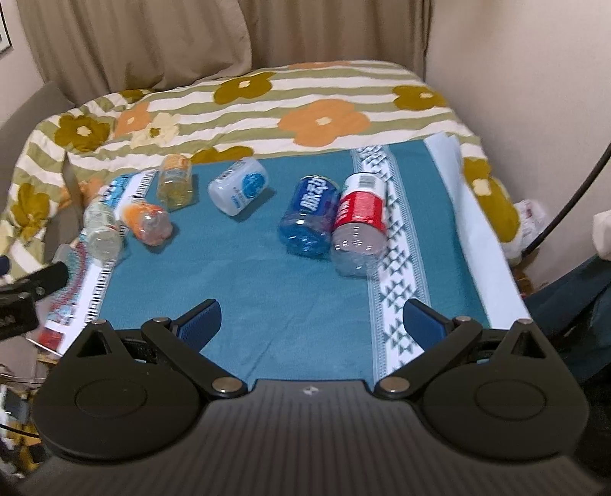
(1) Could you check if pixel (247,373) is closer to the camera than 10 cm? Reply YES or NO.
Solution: NO
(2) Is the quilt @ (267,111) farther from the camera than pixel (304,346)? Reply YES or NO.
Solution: YES
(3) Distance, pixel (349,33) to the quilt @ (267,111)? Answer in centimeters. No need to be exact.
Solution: 73 cm
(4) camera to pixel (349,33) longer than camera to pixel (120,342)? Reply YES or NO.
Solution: YES
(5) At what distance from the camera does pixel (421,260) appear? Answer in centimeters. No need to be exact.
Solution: 34 cm
